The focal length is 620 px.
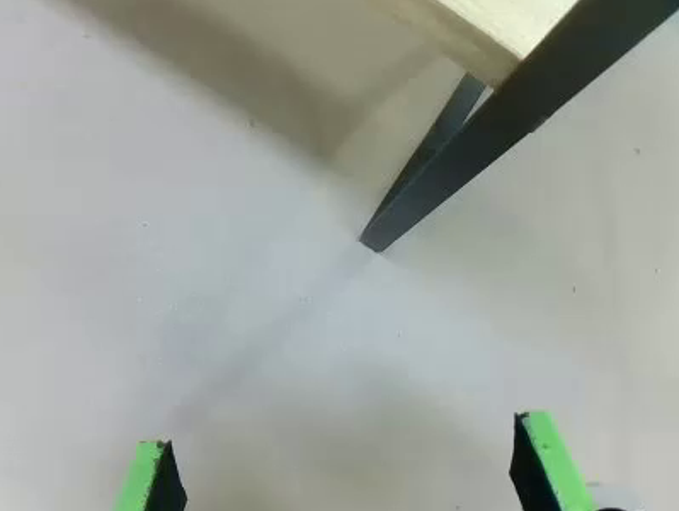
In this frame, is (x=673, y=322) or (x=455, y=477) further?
(x=673, y=322)

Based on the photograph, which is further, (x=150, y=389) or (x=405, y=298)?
(x=405, y=298)

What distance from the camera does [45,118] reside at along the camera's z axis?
0.247 metres

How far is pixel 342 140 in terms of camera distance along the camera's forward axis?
26.7 cm

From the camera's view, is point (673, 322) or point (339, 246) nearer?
point (339, 246)

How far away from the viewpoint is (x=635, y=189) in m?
0.288

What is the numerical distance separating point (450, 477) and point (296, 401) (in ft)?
0.245

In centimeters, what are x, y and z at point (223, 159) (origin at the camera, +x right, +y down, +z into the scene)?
(-4.9, -4.1, 25.7)

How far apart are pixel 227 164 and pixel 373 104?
71 mm

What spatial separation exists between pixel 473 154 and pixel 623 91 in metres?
0.209

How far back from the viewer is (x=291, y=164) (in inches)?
10.29

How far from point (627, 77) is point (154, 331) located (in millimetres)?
270

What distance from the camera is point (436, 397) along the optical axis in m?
0.255

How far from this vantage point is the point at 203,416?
9.39 inches

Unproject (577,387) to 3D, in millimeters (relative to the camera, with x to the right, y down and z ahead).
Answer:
(110, 61, 266)

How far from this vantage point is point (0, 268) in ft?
0.768

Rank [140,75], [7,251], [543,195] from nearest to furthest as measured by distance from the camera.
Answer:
[7,251]
[140,75]
[543,195]

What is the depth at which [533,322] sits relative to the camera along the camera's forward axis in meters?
0.267

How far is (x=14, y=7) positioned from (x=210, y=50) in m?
0.103

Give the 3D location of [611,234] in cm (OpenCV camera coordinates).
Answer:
(13.3, -1.0, 28.1)

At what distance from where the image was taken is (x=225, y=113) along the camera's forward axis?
0.855 feet

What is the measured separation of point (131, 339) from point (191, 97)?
4.23 inches

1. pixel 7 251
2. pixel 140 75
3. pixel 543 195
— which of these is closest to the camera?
pixel 7 251
